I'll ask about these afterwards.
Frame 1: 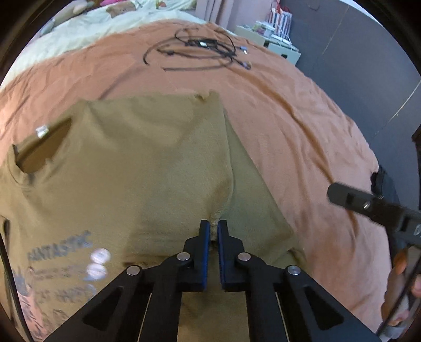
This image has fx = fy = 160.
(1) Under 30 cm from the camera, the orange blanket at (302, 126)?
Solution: Yes.
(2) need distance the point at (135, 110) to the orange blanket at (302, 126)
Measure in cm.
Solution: 24.7 cm.
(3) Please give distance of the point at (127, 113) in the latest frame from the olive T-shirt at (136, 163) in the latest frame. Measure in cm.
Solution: 8.1 cm.
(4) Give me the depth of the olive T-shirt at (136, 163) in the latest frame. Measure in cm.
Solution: 14.4 cm.
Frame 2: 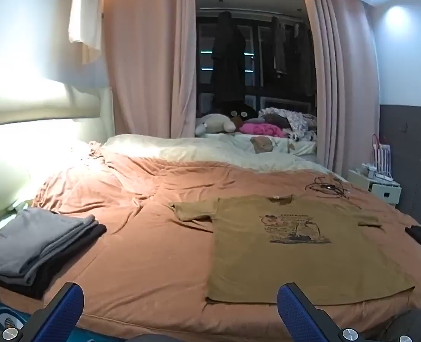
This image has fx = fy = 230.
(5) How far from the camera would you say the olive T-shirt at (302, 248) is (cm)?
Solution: 55.1 cm.
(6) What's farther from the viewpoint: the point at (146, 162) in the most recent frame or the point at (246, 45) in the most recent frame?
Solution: The point at (246, 45) in the most recent frame.
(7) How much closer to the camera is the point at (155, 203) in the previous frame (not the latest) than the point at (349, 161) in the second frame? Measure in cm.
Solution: 178.4 cm.
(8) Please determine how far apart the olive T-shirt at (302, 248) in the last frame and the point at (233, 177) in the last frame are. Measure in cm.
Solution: 73.8 cm.
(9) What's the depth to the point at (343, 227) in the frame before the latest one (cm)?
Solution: 15.2 cm.
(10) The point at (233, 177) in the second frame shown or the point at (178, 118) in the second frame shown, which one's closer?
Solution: The point at (233, 177) in the second frame shown.
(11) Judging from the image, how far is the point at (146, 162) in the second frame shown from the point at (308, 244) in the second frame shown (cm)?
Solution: 98.2 cm.
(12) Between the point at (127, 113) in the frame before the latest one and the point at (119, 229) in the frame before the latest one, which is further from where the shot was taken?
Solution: The point at (127, 113) in the frame before the latest one.
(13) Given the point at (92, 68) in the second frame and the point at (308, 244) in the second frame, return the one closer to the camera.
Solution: The point at (308, 244) in the second frame.
